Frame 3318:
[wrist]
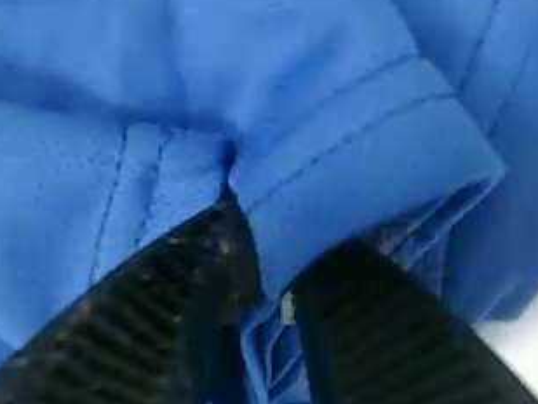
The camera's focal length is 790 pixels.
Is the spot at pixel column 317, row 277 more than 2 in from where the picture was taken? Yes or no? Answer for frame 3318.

yes

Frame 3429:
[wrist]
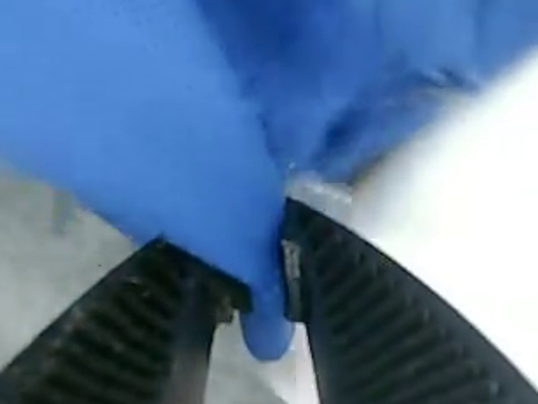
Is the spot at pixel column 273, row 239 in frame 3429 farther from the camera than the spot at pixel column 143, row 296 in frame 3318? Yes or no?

yes

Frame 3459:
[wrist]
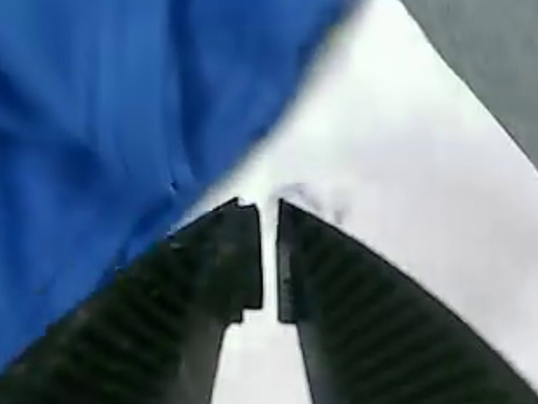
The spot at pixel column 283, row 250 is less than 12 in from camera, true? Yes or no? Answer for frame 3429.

yes

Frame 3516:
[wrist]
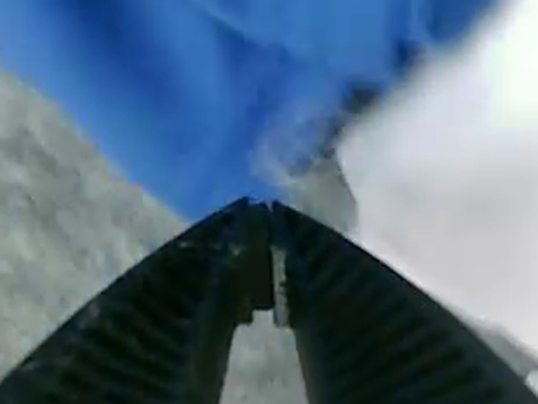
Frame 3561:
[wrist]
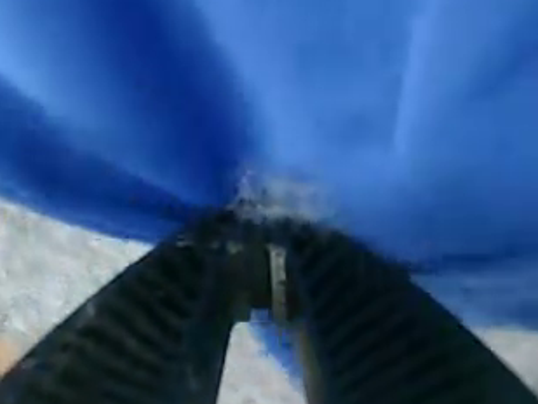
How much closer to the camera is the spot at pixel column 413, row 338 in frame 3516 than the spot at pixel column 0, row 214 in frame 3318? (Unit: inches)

1.1 in

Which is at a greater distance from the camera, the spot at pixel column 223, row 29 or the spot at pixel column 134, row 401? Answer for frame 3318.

the spot at pixel column 223, row 29

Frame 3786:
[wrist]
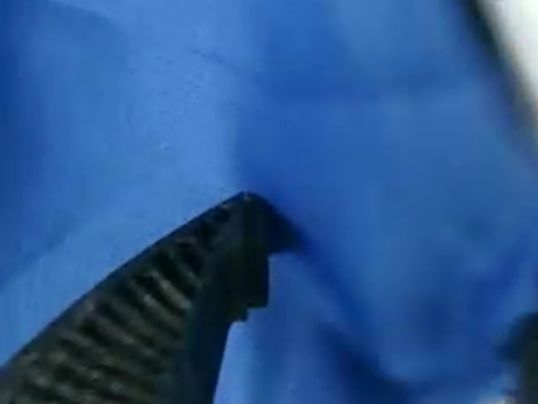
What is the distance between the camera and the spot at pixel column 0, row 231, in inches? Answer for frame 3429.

6.3 in

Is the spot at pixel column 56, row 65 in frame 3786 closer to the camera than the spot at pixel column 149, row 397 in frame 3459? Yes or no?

no

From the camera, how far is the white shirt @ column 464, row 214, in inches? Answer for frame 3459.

9.7 in

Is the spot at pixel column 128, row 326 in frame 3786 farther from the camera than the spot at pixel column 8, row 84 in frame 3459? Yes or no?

no

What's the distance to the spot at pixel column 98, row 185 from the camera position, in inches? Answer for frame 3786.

5.2 in

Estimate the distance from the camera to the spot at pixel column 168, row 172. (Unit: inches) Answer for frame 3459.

8.5 in

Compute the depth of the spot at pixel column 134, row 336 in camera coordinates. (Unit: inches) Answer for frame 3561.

4.0 in

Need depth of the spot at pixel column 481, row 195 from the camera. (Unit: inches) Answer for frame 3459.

9.7 in

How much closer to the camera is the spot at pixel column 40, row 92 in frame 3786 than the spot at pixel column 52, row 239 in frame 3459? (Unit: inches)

3.3 in

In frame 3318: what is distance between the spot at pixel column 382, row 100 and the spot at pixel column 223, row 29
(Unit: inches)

1.1 in

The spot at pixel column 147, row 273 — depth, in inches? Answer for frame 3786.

4.4 in

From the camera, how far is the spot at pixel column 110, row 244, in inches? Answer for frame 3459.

8.6 in

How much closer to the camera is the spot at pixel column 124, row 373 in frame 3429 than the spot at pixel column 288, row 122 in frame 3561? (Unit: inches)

0.9 in

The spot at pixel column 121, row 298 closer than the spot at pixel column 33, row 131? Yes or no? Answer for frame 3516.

yes

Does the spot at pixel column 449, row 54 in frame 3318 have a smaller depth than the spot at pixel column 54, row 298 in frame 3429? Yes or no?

yes

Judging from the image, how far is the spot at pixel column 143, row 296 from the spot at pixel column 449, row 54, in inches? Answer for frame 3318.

2.2 in

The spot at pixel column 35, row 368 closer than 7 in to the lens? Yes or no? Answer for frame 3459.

yes

